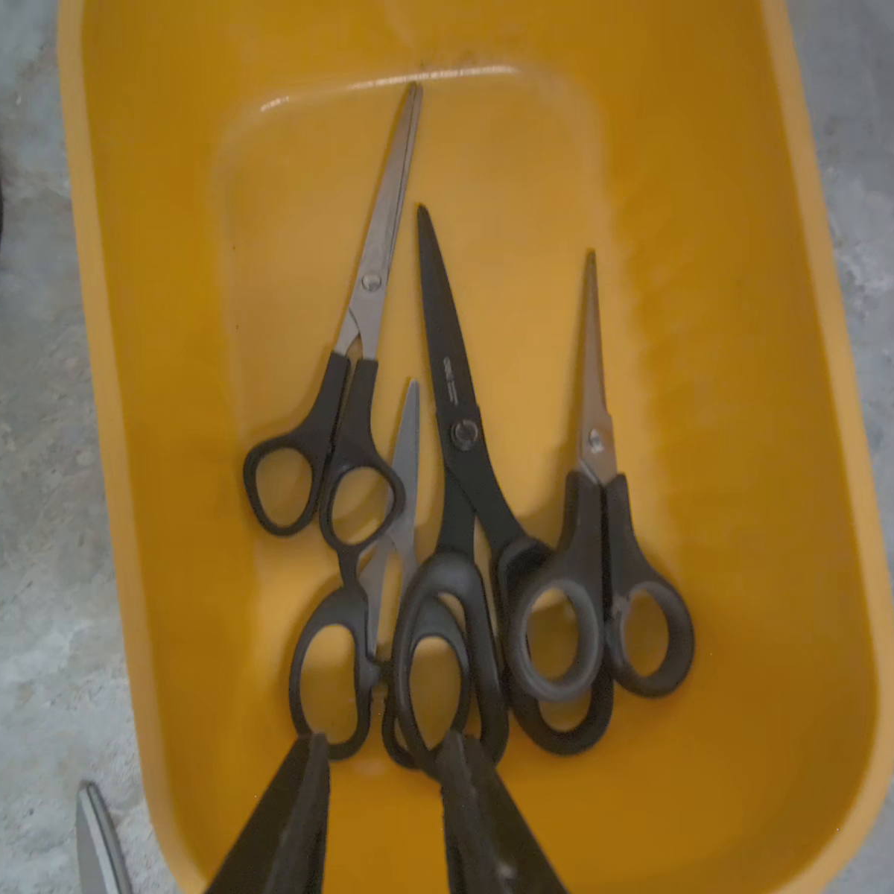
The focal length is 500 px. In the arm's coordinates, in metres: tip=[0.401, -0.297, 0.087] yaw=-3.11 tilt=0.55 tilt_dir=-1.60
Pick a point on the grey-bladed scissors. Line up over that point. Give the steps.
Grey-bladed scissors: at (351, 606)
Spot straight below the gripper: (389, 648)
Offset right in the picture ≈ -0.012 m
Offset up in the picture ≈ 0.011 m
Picture right, in the arm's axes = (cos(yaw), sin(yaw)) = (cos(-3.11), sin(-3.11)) = (-1.000, -0.032)
Picture up, in the arm's axes = (-sin(yaw), cos(yaw)) = (0.032, -1.000)
Move = offset right × picture right + offset up × picture up = -0.012 × (-1.000, -0.032) + 0.011 × (0.032, -1.000) = (0.012, -0.011) m
Target = tip + move = (0.401, -0.297) + (0.012, -0.011) = (0.413, -0.308) m
Distance to move = √(0.012² + (-0.011)²) = 0.016 m
Lined up before the move (within 0.02 m)? 0.016 < 0.02, so yes
